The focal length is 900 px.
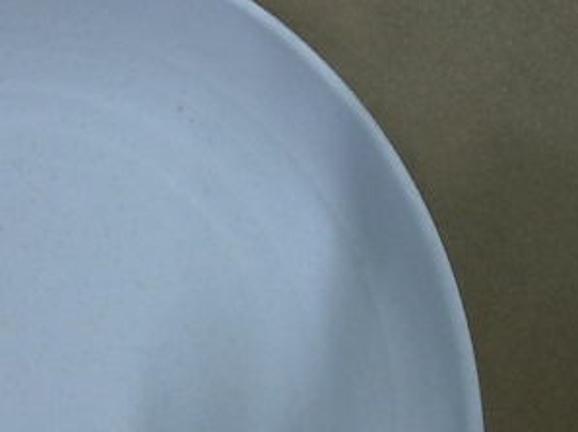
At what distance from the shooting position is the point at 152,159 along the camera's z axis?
20.7 cm

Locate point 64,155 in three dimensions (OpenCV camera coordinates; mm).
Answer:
(-52, -14, 211)

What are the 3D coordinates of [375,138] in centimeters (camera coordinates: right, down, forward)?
(1.7, -1.5, 17.5)

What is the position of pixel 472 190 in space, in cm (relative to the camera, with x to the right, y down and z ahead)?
(4.1, -0.6, 20.1)

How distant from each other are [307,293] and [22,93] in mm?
82

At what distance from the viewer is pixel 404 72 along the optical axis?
0.208m

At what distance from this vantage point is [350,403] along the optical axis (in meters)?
0.189

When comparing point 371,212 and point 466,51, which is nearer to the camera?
point 371,212

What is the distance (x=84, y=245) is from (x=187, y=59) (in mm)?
48

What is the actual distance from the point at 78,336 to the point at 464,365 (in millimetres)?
88

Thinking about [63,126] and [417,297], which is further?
[63,126]

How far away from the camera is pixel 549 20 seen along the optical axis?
20.5cm

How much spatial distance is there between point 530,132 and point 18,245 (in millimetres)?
120

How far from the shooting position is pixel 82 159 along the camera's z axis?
0.210 meters

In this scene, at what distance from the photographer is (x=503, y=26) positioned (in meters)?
0.207

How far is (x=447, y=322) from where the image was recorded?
17.0cm

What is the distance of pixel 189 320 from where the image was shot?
0.659ft

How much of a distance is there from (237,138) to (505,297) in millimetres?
69

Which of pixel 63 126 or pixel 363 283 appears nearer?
pixel 363 283

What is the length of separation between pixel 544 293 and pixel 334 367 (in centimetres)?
4.9

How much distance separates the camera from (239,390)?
197mm
